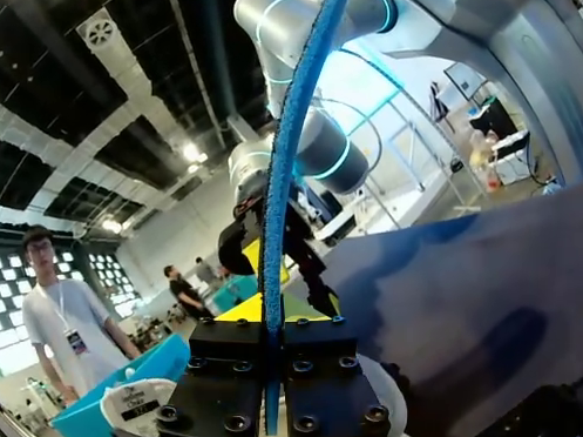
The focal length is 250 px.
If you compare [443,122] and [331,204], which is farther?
[331,204]

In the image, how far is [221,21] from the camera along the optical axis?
11.208 ft

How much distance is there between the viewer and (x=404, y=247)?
48.0 centimetres

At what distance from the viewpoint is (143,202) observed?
6.162 metres

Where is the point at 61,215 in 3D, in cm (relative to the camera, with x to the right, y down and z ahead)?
(-614.5, 7.6, 453.3)

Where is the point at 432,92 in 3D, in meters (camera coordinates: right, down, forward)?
(1.669, -1.410, 2.268)

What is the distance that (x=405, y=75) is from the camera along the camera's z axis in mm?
2527

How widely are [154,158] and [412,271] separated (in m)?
6.612

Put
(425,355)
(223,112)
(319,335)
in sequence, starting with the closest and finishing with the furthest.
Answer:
(319,335)
(425,355)
(223,112)

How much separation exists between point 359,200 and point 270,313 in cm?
408.8

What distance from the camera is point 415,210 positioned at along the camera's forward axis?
2.644 meters

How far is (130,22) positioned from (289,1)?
461.1 centimetres

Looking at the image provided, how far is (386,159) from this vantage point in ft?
11.570

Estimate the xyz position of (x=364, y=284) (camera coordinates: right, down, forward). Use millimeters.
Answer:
(146, 133, 471)

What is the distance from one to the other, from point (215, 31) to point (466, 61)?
188.80 inches

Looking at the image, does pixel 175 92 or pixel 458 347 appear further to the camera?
pixel 175 92

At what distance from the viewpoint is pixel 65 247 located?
534.4 cm

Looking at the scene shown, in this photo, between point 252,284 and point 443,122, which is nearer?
point 252,284

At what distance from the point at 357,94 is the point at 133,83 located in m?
3.990

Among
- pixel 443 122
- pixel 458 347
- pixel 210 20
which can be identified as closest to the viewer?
pixel 458 347

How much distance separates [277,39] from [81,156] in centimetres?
529.5

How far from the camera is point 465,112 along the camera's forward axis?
1969 mm

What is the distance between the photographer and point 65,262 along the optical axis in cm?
517.8
